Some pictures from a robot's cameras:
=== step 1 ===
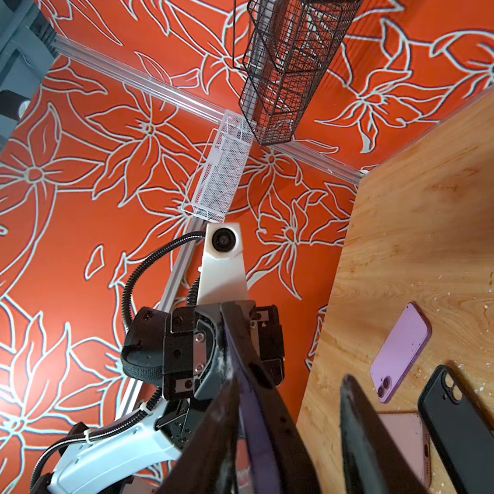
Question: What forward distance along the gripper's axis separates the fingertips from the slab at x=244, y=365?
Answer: ~0.029m

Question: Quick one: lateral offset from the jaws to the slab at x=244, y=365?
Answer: left 0.019m

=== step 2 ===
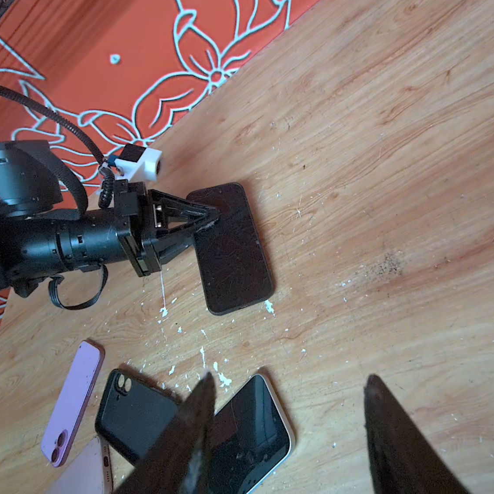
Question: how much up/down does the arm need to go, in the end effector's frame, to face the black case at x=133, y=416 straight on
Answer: down 0.279m

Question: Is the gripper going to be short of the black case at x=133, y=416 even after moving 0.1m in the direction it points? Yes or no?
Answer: yes

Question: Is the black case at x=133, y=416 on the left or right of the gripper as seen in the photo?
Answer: left

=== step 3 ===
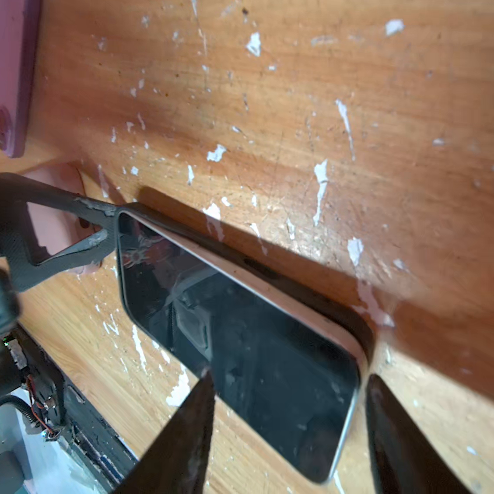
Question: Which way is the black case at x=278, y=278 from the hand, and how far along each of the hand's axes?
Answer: left 0.003m; up 0.012m; forward 0.040m

